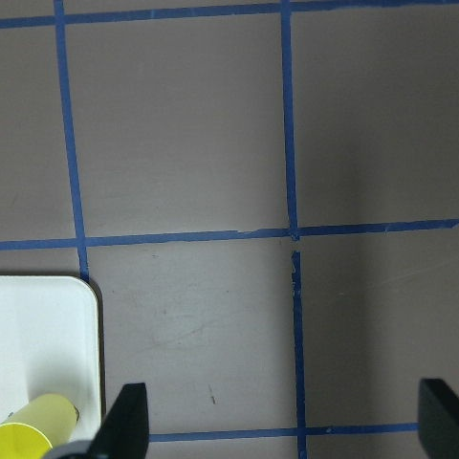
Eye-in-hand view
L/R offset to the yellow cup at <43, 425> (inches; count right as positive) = -9
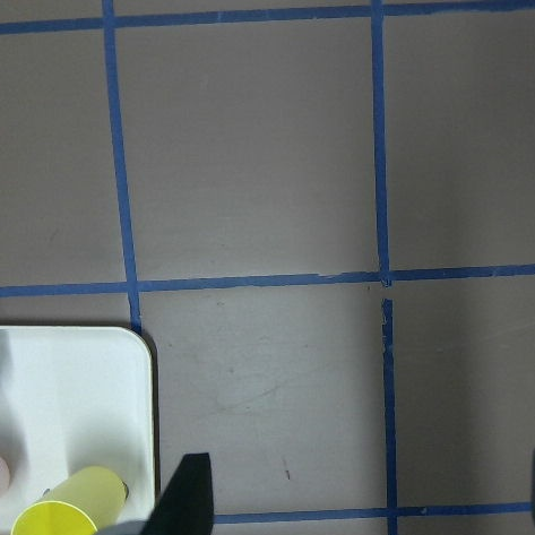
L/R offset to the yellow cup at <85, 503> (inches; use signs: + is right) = -9
